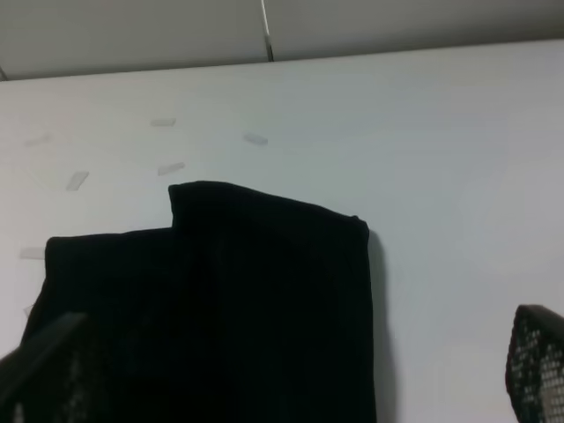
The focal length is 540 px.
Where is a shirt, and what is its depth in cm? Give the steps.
Position in the image: (219, 299)
Endpoints: (37, 302), (371, 302)
Size in pixels = 371 - 37 = 334 px
Physical size ≈ 29.7 cm
Distance = focal length * physical size / size in pixels = 540 * 29.7 / 334 = 48.0 cm
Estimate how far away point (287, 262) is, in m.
0.470
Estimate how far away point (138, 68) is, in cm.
79.6
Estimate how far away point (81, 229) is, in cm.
58.1
